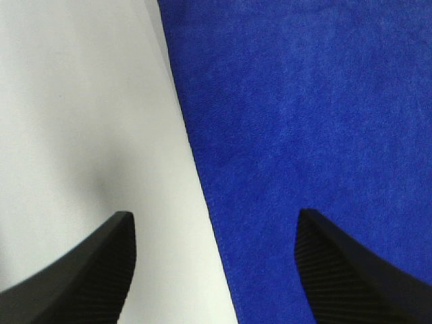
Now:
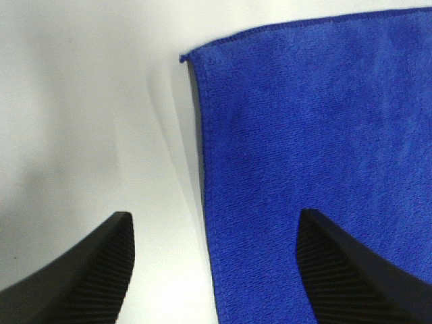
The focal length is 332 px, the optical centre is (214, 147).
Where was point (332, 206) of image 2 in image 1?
[271, 76]
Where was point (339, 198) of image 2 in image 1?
[276, 70]
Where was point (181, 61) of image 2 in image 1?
out of view
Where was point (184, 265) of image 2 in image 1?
[163, 109]
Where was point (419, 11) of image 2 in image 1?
out of view
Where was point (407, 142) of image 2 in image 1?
[332, 28]
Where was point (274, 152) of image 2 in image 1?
[219, 36]
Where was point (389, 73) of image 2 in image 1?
out of view
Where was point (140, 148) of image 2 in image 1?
[126, 33]
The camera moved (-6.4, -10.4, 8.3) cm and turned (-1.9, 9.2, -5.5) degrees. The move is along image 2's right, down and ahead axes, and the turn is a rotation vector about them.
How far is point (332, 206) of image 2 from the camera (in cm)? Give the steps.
Same point in image 1: (271, 76)
Lens distortion: small
Corrected for the turn = (271, 76) rotated by (1.9, -9.2, 5.5) degrees = (224, 69)
Disparity in y = 69 - 206 = -137 px
Pixels from centre = 69 - 147 = -78 px
Depth = (focal length * move down - pixels from centre * move ahead) / disparity = (332 * (-10.4) - (-78) * 8.3) / (-137) = (-3452.8 - (-647.4)) / (-137) = -2805.4 / (-137) = 20.5 cm
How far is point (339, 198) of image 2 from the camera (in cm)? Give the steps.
Same point in image 1: (276, 70)
Lens distortion: small
Corrected for the turn = (276, 70) rotated by (1.9, -9.2, 5.5) degrees = (230, 64)
Disparity in y = 64 - 198 = -134 px
Pixels from centre = 64 - 147 = -83 px
Depth = (focal length * move down - pixels from centre * move ahead) / disparity = (332 * (-10.4) - (-83) * 8.3) / (-134) = (-3452.8 - (-688.9)) / (-134) = -2763.9 / (-134) = 20.6 cm
